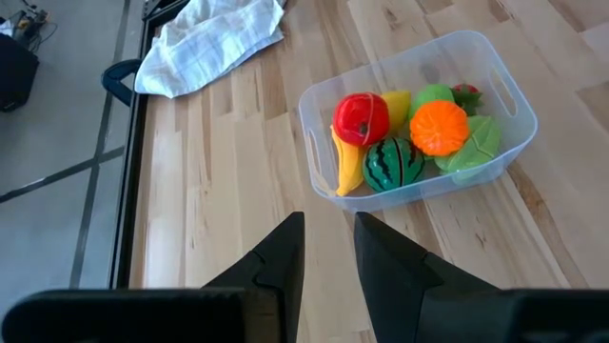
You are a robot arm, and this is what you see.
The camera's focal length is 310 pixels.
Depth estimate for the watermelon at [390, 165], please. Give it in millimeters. It's roughly 305 millimeters from the lens.
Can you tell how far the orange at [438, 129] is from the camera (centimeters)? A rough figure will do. 28 centimeters, roughly.
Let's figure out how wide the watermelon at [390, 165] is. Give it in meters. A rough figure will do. It's about 0.06 meters across.
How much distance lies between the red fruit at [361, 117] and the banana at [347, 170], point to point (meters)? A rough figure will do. 0.06 meters
